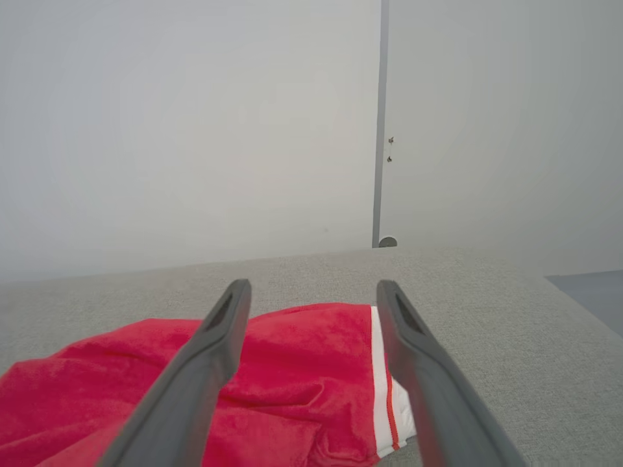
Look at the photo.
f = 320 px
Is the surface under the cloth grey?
Yes, the cloth is lying on a grey surface.
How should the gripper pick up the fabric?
Pinch a raised fold and lift gently.
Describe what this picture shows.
A crumpled red cloth with a white band along one edge lies on a grey surface in front of pale panels, with two gripper fingers in the foreground.
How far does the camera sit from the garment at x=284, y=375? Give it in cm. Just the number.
22.3
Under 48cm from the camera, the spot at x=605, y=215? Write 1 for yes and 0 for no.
0
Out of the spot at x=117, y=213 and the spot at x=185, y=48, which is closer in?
spot at x=185, y=48
